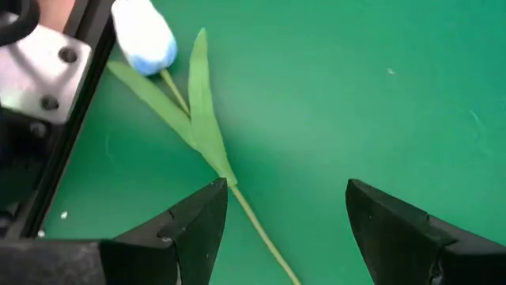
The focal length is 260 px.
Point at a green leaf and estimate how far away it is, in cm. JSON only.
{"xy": [148, 92], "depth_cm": 20.6}
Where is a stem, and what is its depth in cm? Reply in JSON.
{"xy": [243, 202], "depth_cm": 22.2}
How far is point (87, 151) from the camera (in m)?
0.205
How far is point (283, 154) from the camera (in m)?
0.227
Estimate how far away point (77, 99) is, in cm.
19.1
